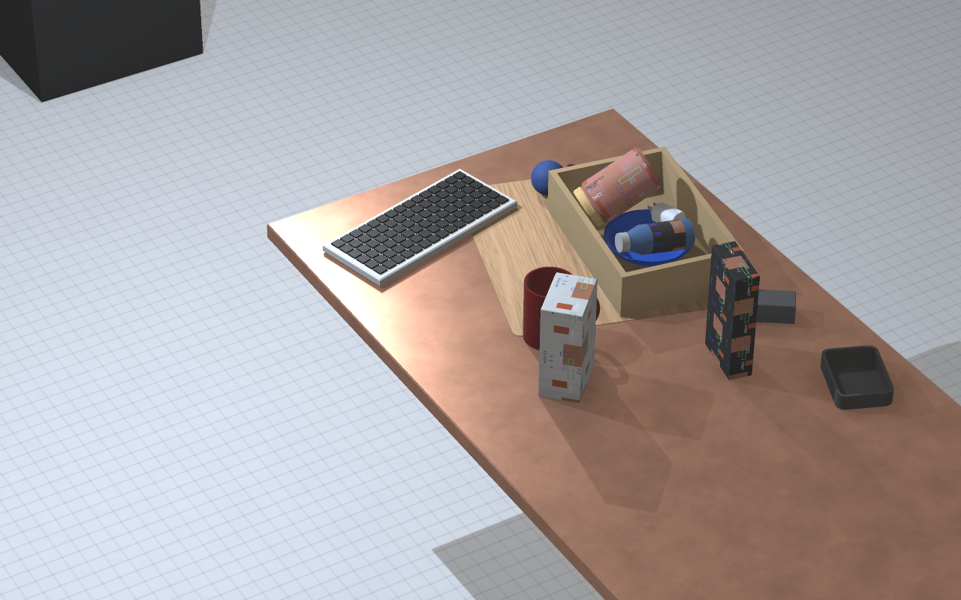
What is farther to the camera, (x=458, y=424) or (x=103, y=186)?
(x=103, y=186)

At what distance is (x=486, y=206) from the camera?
447.6cm

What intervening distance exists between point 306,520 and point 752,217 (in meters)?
1.262

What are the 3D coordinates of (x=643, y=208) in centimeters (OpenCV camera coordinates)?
(26.0, -14.6, 450.0)

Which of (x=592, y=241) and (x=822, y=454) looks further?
(x=592, y=241)

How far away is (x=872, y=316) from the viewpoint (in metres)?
5.464

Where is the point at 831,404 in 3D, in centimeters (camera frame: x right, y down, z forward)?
(51.1, 15.2, 411.5)

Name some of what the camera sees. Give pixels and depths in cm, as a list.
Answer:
- box (732, 310): 408.6 cm
- tray (857, 377): 416.1 cm

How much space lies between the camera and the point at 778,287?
4.341 metres

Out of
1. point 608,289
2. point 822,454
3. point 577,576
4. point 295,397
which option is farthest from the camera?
point 295,397

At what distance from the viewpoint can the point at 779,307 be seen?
167.26 inches

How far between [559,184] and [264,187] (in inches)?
58.46

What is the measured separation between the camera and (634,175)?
14.328ft

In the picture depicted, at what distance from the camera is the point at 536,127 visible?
5.979 m

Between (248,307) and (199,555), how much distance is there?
0.711 meters

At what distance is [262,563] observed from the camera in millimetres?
4889

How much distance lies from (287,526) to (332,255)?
2.466ft

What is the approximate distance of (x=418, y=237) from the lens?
4408 mm
